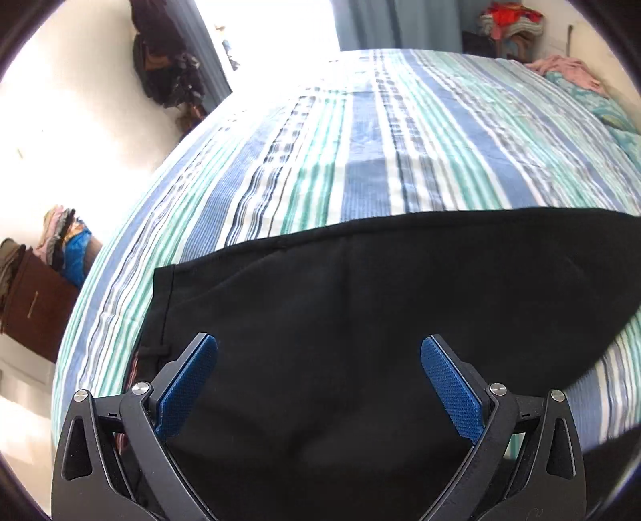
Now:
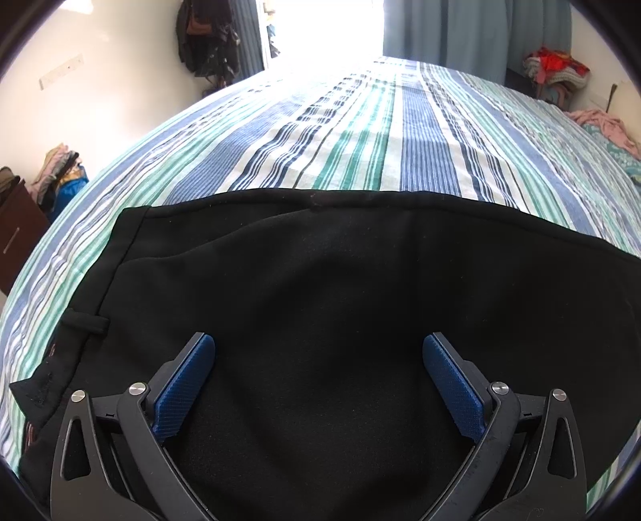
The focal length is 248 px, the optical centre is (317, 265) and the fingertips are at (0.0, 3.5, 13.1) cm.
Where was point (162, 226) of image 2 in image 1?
[189, 277]
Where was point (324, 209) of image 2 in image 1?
[288, 250]
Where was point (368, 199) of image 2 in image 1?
[314, 236]
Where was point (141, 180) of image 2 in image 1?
[156, 240]
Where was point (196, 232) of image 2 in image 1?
[213, 279]
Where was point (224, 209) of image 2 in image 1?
[228, 259]
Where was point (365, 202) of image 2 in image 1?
[313, 238]
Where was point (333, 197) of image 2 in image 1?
[294, 238]
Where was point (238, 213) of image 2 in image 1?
[237, 260]
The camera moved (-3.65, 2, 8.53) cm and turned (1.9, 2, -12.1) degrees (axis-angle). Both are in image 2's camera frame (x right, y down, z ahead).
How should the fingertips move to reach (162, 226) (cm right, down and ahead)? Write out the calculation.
Match in image 1: (189, 277)
Lens distortion: too large to triangulate
Estimated depth ≈ 15.3 cm
Right of the camera ≈ -11.3 cm
Down from the camera ≈ -2.8 cm
Offset = (right, down, depth) − fingertips = (-11.3, -2.8, 15.3) − (0.0, 3.5, 13.1) = (-11.3, -6.3, 2.2) cm
Is that point where the fingertips would close? no
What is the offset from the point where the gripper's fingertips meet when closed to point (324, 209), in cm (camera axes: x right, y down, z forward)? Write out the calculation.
Match in image 1: (288, 250)
Lens distortion: small
Without the rotation = (288, 250) rotated by (-1.9, -2, 12.1) degrees = (282, 251)
Shift in x = 282 − 324 = -42 px
Pixels from centre = 282 − 317 = -35 px
Depth = (focal length × move right − pixels from centre × move ahead) ÷ shift = (248 × (-3.65) − (-35) × 8.53) ÷ (-42) = (-905.2 − (-298.55)) ÷ (-42) = -606.65 ÷ (-42) = 14.4 cm
Right of the camera = (x − centre x) × depth ÷ focal length = (324 − 317) × 14.4 ÷ 248 = 0.4 cm
Down from the camera = (y − centre y) × depth ÷ focal length = (209 − 265) × 14.4 ÷ 248 = -3.3 cm
Offset = (right, down, depth) − fingertips = (0.4, -3.3, 14.4) − (0.0, 3.5, 13.1) = (0.4, -6.8, 1.3) cm
Is that point where the fingertips would close? no
